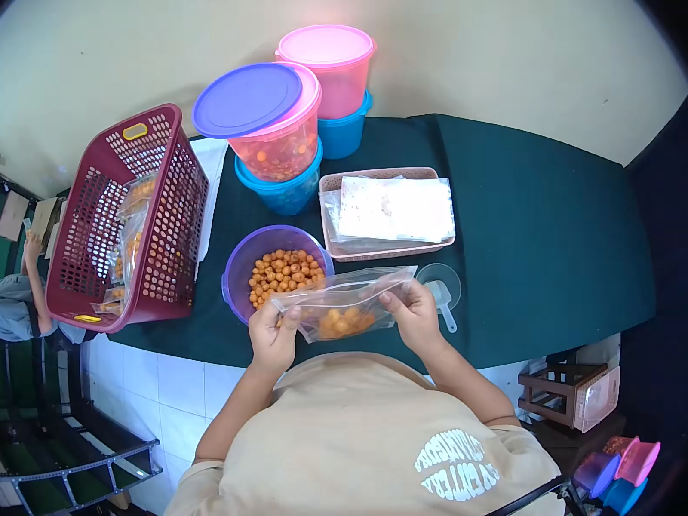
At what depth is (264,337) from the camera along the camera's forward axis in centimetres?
29.2

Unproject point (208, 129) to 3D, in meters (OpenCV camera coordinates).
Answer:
(-0.224, -0.219, 0.363)

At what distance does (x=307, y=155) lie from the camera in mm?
518

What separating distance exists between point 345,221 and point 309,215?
0.442 ft

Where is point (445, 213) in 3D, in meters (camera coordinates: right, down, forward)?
(0.258, -0.113, 0.628)

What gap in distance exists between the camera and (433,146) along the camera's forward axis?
742 mm

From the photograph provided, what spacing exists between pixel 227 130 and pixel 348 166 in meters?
0.50

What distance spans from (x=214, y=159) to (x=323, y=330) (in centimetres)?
72.5

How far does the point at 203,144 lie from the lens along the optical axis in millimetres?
792

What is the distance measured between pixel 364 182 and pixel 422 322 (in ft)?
1.47

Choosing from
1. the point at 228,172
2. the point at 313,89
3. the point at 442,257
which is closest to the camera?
the point at 313,89

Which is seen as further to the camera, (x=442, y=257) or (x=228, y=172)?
(x=228, y=172)

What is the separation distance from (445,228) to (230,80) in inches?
23.09

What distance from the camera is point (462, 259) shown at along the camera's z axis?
2.127 feet

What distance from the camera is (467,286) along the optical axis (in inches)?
24.74

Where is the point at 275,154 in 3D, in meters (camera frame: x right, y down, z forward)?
(-0.128, -0.195, 0.459)

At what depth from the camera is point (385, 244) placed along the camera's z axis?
661 mm

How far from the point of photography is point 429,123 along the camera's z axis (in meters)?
0.77

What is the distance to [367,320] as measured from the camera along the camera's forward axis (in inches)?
15.65

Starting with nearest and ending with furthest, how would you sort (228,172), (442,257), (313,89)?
(313,89), (442,257), (228,172)

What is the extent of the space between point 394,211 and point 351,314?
1.138 ft
